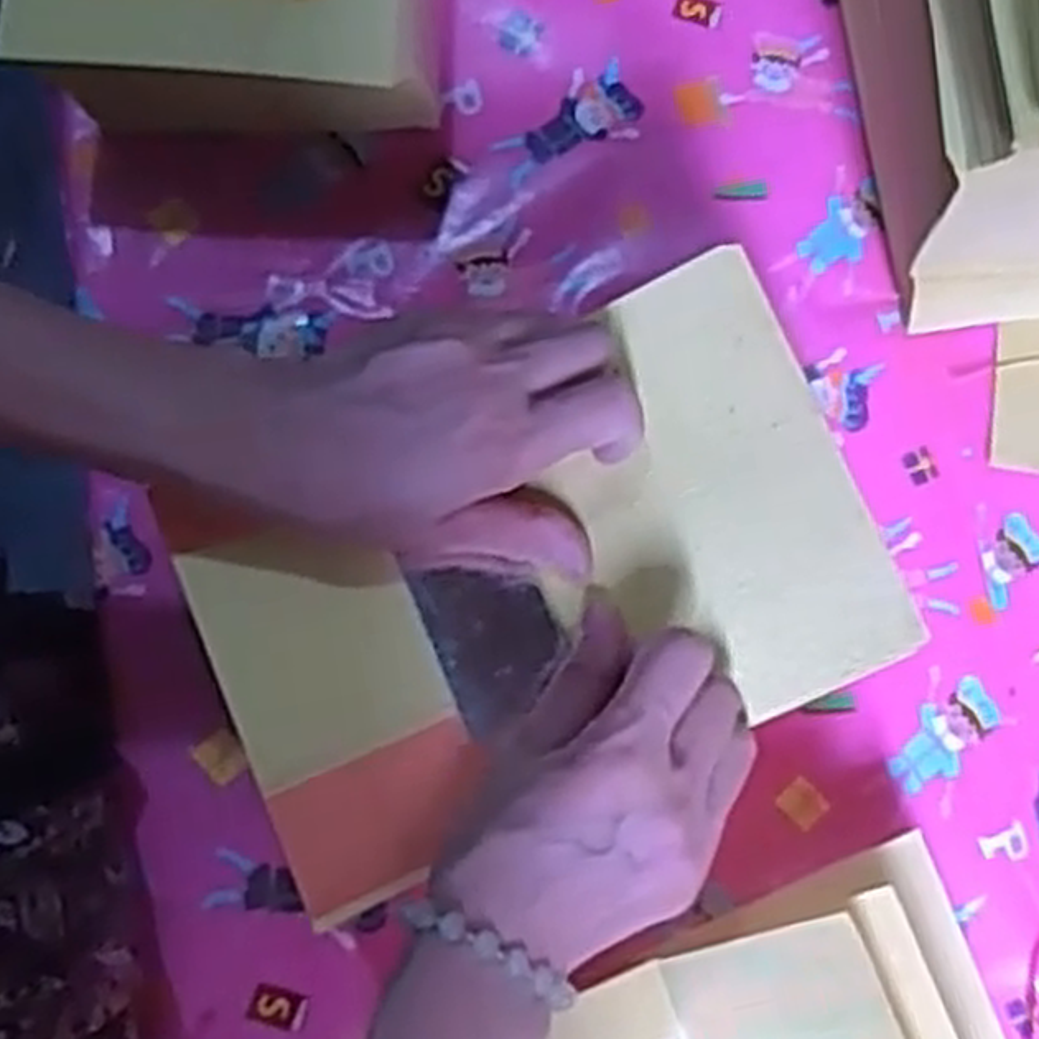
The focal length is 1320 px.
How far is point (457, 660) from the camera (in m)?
0.441
